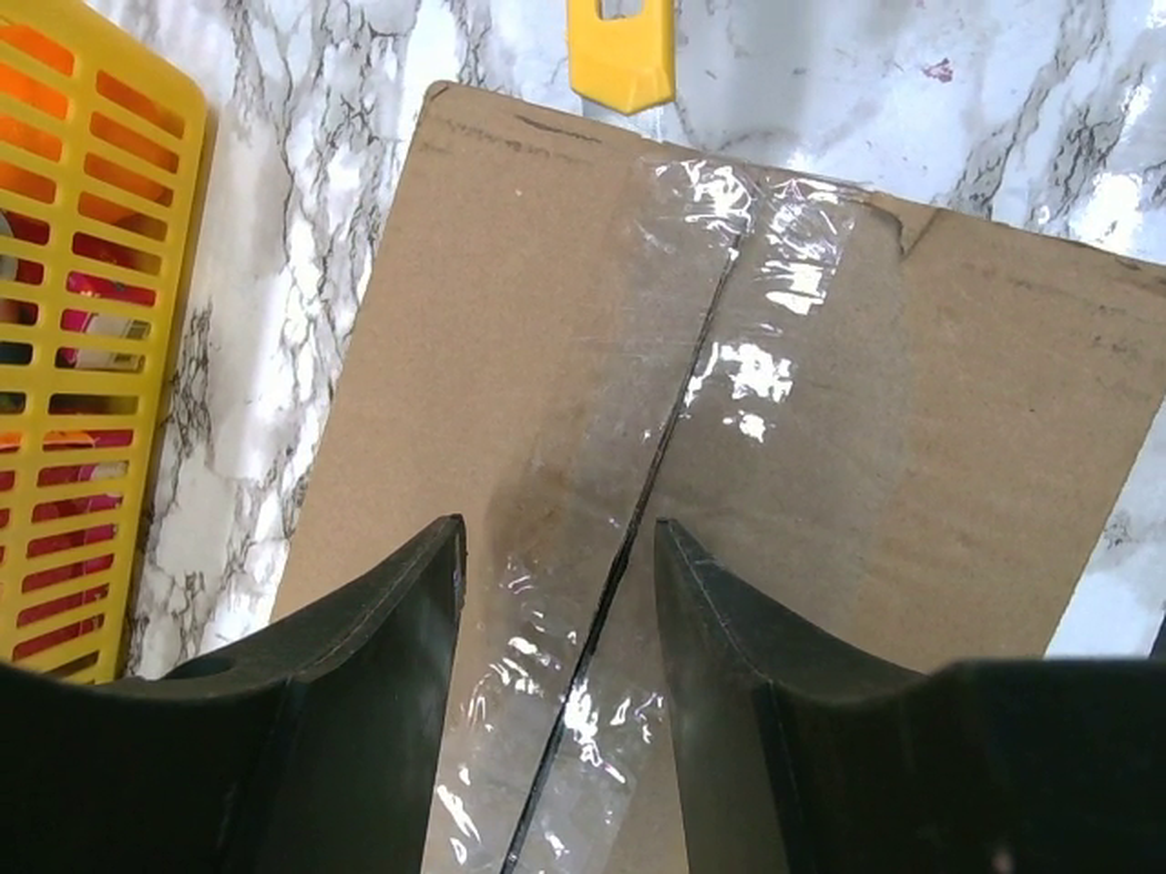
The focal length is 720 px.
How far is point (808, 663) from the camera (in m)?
0.075
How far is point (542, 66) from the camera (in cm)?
26.3
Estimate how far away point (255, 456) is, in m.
0.313
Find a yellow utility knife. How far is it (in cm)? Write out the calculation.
Pixel: (622, 59)
Endpoints: (569, 57), (673, 57)
Span in pixels = 673 - 569 = 104 px
Actual span ≈ 2.2 cm
Distance = focal length × actual span / span in pixels = 720 × 2.2 / 104 = 15.2 cm
